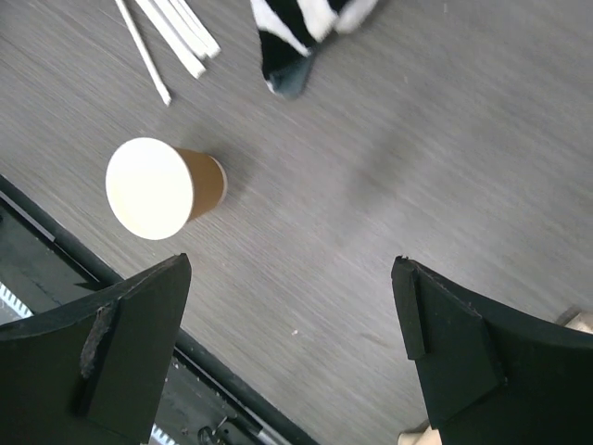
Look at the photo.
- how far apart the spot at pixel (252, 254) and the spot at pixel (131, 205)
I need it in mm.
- 136 millimetres.
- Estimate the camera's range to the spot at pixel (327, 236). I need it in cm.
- 37.3 centimetres.
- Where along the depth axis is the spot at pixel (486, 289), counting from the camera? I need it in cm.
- 33.9 centimetres.
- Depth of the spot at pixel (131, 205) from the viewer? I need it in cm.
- 32.3 centimetres.
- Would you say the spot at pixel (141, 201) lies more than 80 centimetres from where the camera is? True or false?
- False.
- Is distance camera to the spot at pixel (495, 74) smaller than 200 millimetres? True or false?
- False.
